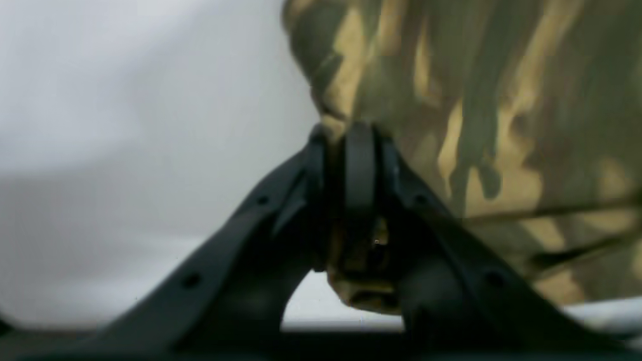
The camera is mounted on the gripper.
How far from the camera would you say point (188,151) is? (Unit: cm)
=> 25.4 cm.
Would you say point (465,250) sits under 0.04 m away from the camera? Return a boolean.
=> False
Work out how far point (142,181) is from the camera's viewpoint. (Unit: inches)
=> 10.7 in.
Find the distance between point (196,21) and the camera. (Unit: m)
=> 0.223 m.
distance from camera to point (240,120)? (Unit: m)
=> 0.236 m.
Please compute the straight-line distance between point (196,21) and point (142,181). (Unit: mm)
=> 127 mm.
